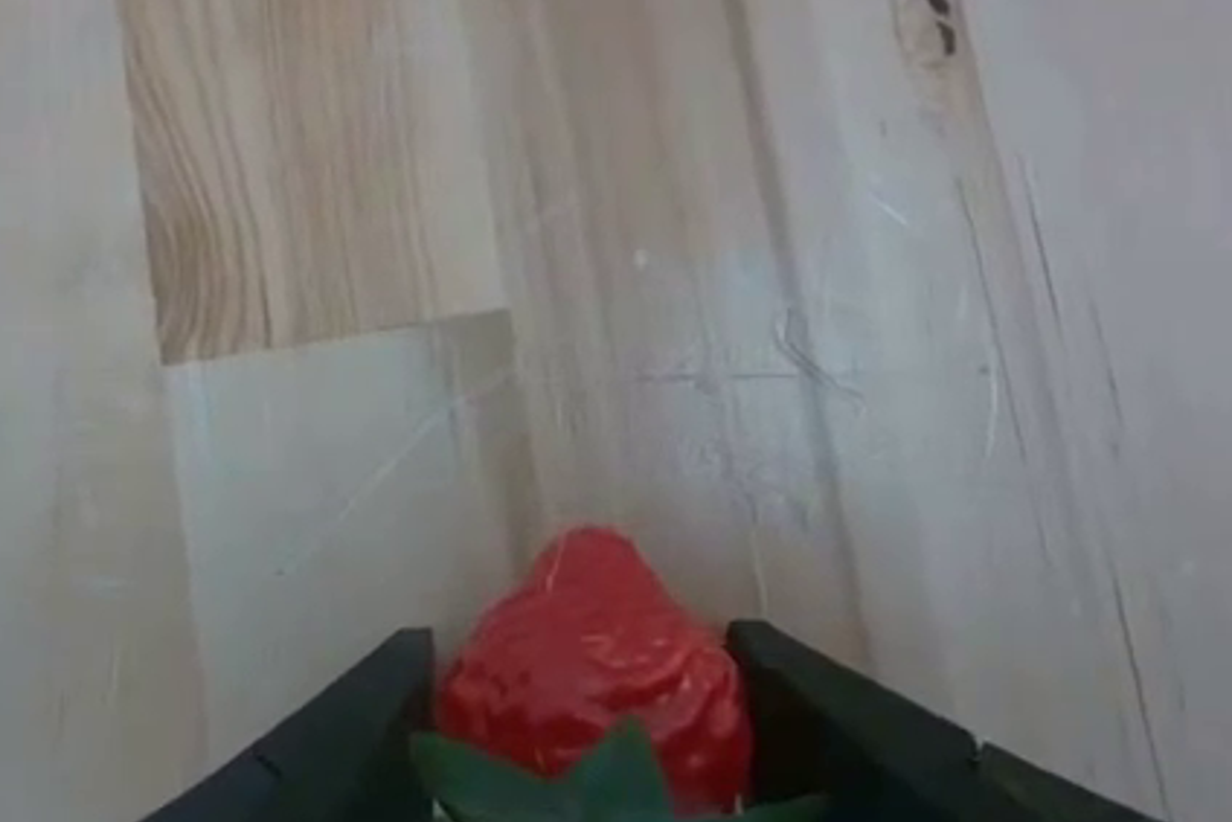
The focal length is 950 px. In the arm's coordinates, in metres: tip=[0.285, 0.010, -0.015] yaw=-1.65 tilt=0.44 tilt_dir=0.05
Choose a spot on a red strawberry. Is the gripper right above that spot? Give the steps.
Red strawberry: pixel (594, 678)
Where the gripper would land: (581, 659)
Error right in the image ≈ 0.001 m
Error up in the image ≈ 0.000 m
Image right, in the arm's axes = (cos(yaw), sin(yaw)) = (cos(-1.65), sin(-1.65)) = (-0.079, -0.997)
Image up, in the arm's axes = (-sin(yaw), cos(yaw)) = (0.997, -0.079)
Move = error right · image right + error up · image up = 0.001 · (-0.079, -0.997) + 0.000 · (0.997, -0.079) = (0.000, -0.001) m
Target = tip + move = (0.285, 0.010) + (0.000, -0.001) = (0.285, 0.009) m
Distance to move = √(0.000² + (-0.001)²) = 0.001 m
Lined up (within 0.02 m)? 0.001 < 0.02, so yes
